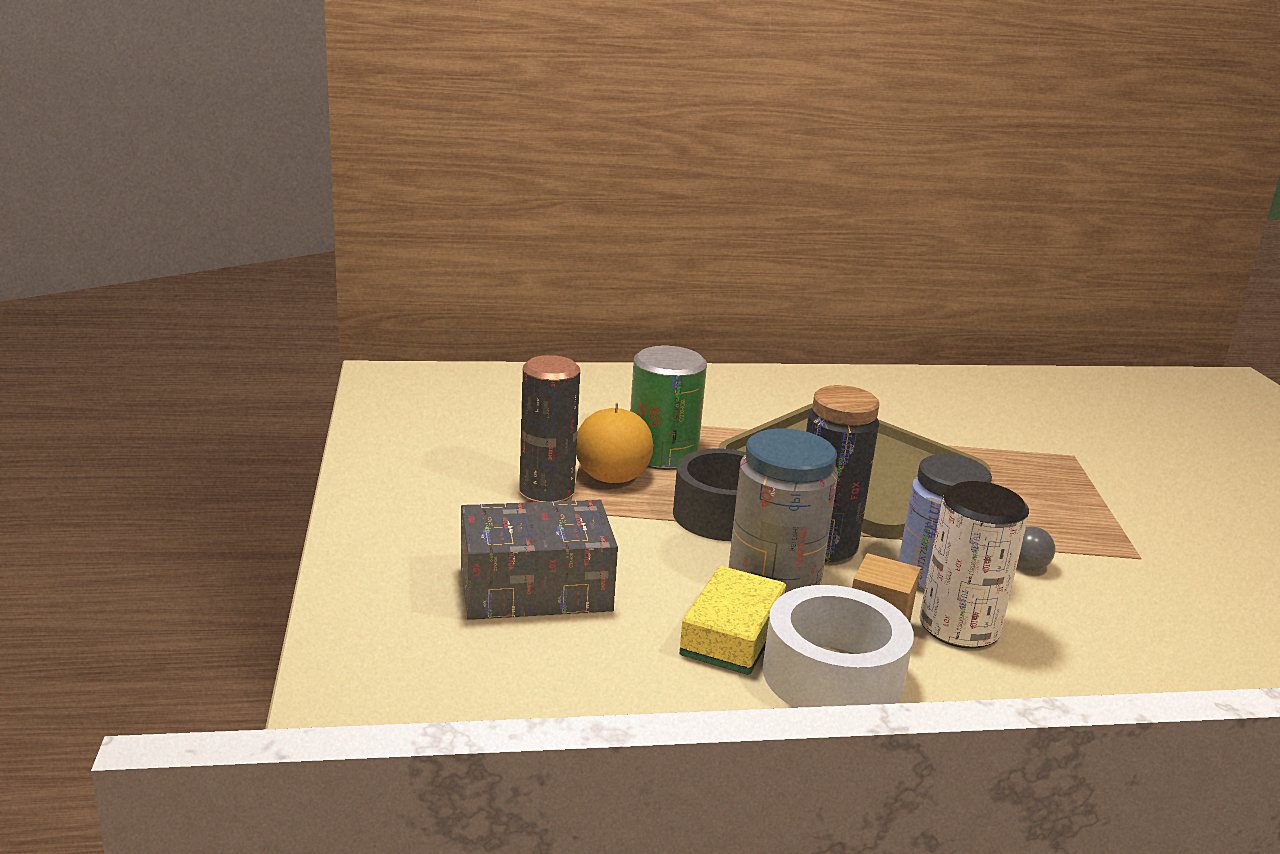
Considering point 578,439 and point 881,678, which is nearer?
point 881,678

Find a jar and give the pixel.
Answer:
[784, 507]

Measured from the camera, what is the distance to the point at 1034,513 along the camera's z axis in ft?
3.839

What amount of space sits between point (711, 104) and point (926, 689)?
0.793 metres

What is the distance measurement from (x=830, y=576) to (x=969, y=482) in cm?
15.8

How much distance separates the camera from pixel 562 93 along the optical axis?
54.50 inches

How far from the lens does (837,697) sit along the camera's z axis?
2.783 feet

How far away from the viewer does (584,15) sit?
135.1 cm

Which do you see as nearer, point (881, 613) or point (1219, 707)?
point (1219, 707)

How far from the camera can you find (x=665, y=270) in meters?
1.496

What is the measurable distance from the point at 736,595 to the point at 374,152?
0.745 meters

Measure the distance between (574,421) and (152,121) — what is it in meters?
3.358

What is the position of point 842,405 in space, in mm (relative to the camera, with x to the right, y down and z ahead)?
(171, -18, 999)

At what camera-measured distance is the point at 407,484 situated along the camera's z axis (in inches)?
44.89

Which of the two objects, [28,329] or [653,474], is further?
[28,329]

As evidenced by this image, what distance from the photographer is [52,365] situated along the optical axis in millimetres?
3357

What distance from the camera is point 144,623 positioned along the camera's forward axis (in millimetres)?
2272

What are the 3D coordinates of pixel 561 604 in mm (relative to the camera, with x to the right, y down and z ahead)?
(-63, 143, 952)
